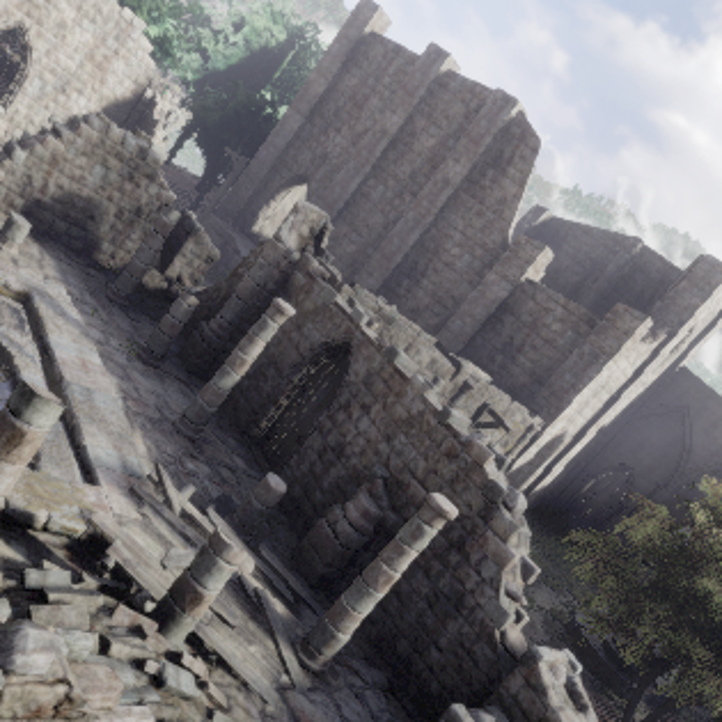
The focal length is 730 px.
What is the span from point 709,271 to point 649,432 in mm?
8561

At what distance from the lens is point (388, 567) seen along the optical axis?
40.4ft

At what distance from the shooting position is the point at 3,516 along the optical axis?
10.7 meters

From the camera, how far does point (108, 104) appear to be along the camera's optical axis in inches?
1260

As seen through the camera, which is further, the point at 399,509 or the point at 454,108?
the point at 454,108

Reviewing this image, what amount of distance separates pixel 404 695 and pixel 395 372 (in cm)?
734

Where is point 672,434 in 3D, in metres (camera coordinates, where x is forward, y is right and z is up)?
(35.35, 15.12, -3.67)

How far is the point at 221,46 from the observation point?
46084 mm

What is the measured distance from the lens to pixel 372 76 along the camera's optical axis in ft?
118

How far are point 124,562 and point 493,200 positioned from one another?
24435 mm

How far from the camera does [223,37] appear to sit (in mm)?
49462

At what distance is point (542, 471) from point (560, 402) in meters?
5.61

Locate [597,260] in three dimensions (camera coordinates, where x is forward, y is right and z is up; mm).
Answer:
(38580, 12146, 5003)

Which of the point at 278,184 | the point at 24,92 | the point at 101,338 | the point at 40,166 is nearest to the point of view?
the point at 101,338

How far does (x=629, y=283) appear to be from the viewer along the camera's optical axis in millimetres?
37544

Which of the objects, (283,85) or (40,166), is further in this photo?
(283,85)

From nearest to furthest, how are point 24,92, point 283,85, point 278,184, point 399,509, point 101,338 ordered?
point 399,509 → point 101,338 → point 24,92 → point 278,184 → point 283,85

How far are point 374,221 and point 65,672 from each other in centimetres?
2998

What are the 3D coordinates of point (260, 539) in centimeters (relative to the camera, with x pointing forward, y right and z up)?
(1590, -223, -400)

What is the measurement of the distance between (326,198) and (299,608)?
24460mm

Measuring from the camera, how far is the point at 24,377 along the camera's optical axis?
50.7 feet

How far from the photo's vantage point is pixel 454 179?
3232cm
